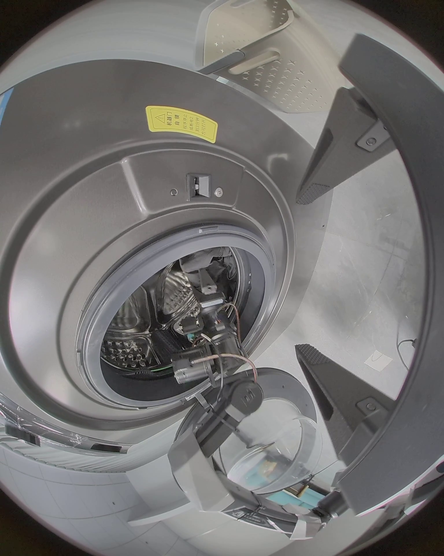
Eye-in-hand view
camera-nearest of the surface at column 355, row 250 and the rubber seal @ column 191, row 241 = The rubber seal @ column 191, row 241.
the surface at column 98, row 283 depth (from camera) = 3.6 inches.
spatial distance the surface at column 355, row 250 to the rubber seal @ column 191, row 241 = 19.7 inches.
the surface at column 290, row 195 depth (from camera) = 7.7 inches.
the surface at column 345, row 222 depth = 14.1 inches.
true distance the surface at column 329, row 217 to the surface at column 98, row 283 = 22.2 inches.
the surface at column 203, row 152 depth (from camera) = 3.7 inches.
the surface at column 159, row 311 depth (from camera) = 20.1 inches.
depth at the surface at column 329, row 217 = 15.5 inches.
